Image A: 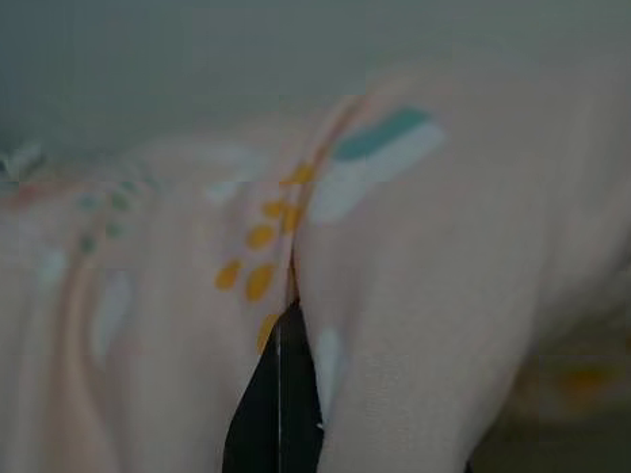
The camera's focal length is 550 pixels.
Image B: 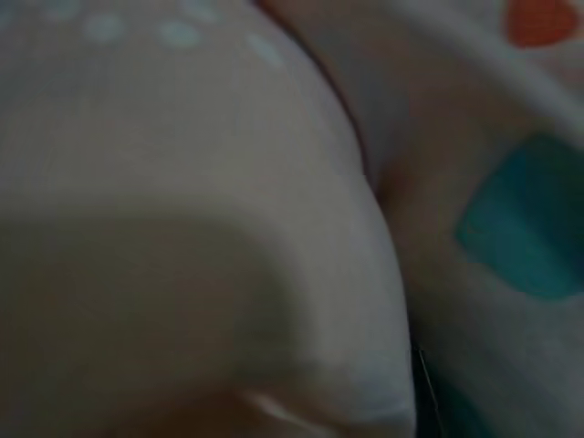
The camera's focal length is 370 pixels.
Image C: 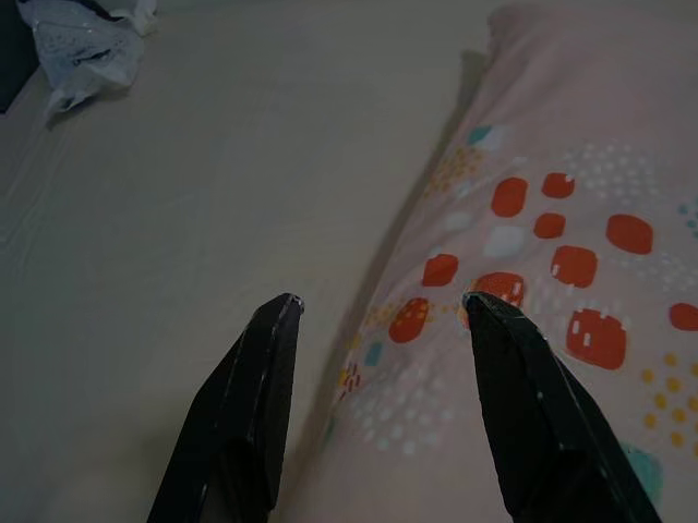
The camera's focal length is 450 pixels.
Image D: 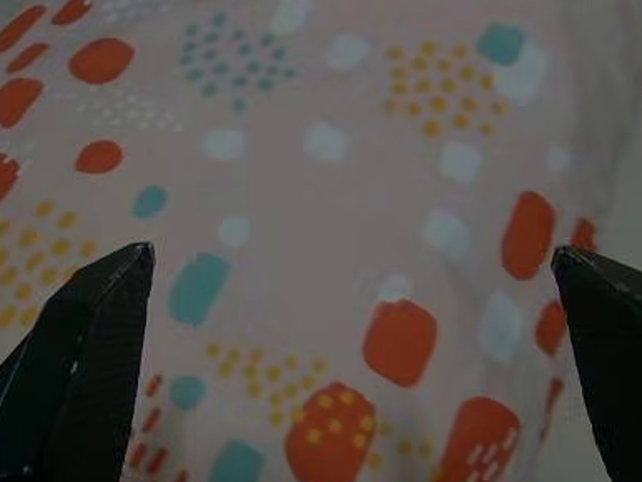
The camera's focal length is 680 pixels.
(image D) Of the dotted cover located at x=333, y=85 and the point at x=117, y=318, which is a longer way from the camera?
dotted cover located at x=333, y=85
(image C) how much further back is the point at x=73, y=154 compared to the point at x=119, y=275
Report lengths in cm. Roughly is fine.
13
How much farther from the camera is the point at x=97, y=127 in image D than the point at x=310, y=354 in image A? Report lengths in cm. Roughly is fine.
22
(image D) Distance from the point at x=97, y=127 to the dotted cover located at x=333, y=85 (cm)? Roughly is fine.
11
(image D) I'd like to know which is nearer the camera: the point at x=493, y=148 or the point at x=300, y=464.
point at x=300, y=464
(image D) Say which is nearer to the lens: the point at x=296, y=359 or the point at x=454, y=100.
point at x=296, y=359
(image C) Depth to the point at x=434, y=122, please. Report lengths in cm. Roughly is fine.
58
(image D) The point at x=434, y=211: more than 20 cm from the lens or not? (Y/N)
Y.
